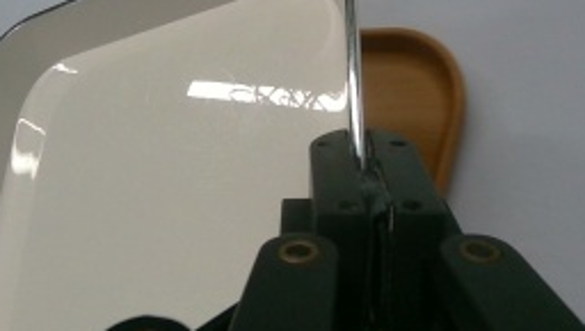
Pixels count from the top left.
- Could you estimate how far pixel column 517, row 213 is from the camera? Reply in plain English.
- Its depth is about 0.147 m.
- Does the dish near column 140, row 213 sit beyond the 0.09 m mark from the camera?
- yes
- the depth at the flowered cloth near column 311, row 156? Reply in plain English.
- I can't spot any flowered cloth.
